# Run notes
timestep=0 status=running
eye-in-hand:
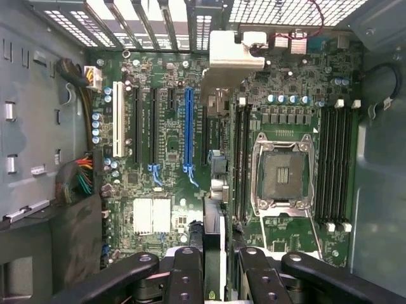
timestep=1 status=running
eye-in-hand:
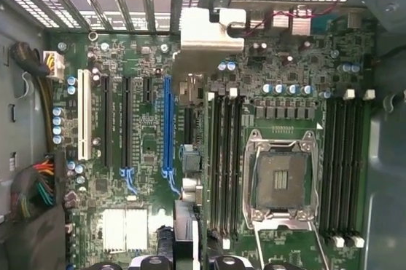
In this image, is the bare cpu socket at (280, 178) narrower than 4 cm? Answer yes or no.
no
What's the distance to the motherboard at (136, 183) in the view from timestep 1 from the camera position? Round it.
29 cm
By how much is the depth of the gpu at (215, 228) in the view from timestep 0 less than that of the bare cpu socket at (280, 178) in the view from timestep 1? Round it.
16 cm
